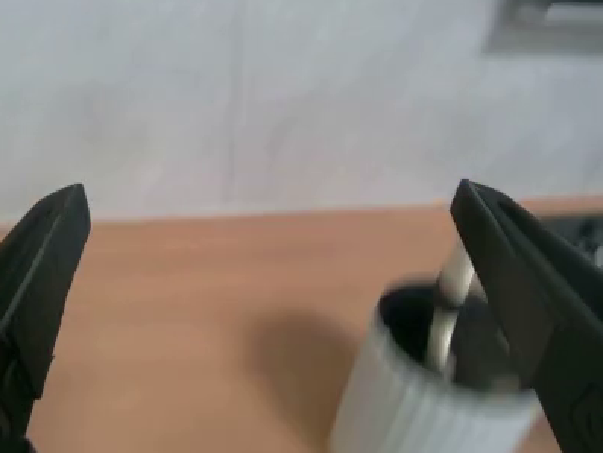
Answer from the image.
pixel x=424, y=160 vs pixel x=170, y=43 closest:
pixel x=170, y=43
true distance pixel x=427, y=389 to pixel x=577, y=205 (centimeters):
93.5
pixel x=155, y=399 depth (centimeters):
54.1
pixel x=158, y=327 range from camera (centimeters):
62.6
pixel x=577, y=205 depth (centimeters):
115.9
